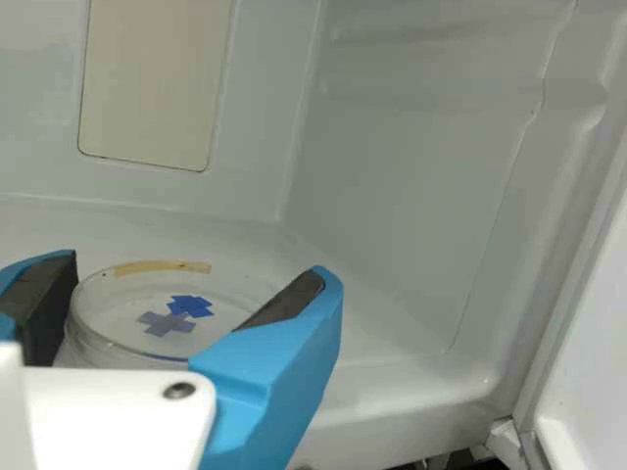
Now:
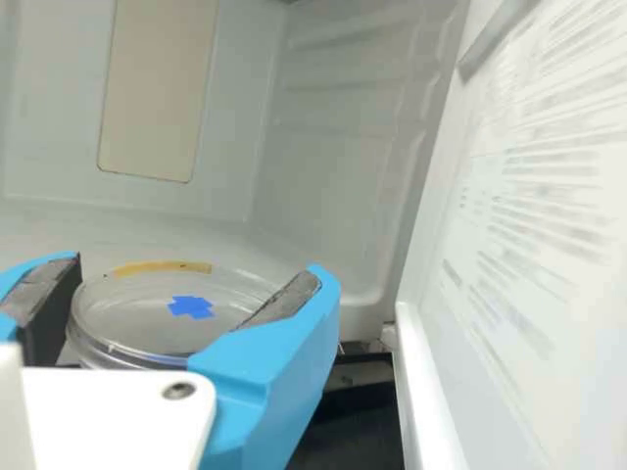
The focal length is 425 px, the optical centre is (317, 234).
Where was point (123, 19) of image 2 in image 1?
out of view
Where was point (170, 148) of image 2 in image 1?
[177, 124]
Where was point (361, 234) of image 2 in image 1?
[459, 272]
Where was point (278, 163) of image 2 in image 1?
[322, 145]
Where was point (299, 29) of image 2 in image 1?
out of view
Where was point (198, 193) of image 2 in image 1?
[215, 184]
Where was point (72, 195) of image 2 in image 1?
[44, 190]
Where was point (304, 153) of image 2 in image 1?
[361, 133]
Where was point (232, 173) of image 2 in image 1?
[260, 158]
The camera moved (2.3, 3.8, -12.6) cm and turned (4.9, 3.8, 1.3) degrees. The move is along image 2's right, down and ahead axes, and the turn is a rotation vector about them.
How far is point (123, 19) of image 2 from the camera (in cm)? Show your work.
In image 1: out of view, so can't triangulate
Depth ≈ 42.1 cm
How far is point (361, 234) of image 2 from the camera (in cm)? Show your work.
In image 1: (459, 272)
Lens distortion: small
Corrected for the turn = (459, 272) rotated by (-4.9, -3.8, -1.3) degrees = (431, 305)
Disparity in y = 305 - 234 = 71 px
Pixels from centre = 305 - 234 = 71 px
Depth = (focal length × move down - pixels from centre × move ahead) / disparity = (425 × 3.8 - 71 × (-12.6)) / 71 = (1615 - (-894.6)) / 71 = 2509.6 / 71 = 35.3 cm
